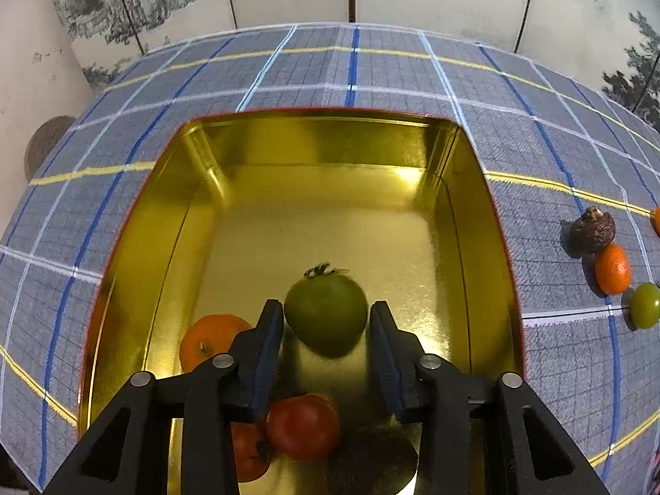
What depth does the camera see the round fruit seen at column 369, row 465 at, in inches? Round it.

3 inches

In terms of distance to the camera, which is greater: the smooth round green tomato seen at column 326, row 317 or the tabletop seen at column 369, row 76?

the tabletop

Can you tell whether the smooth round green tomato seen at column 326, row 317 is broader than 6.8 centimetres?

no

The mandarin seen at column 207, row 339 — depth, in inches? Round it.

4 inches

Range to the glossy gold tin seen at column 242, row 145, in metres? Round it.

0.17 metres

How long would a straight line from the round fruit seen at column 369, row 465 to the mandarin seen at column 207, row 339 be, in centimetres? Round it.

8 centimetres

